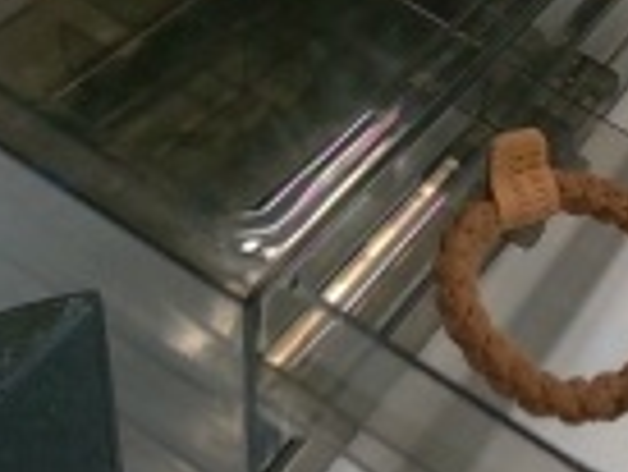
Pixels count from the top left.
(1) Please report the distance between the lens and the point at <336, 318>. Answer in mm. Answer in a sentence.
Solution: The camera is separated from the point at <336, 318> by 144 millimeters.
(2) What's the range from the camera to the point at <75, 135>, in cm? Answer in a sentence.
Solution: The distance between the lens and the point at <75, 135> is 15.6 centimeters.
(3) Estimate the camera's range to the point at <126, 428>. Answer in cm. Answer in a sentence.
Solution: The point at <126, 428> has a depth from the camera of 21.0 centimeters.
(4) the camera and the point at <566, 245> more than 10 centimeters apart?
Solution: yes
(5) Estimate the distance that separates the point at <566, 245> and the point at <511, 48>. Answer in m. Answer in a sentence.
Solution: The segment joining the point at <566, 245> and the point at <511, 48> has a length of 0.105 meters.
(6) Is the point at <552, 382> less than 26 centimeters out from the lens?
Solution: yes
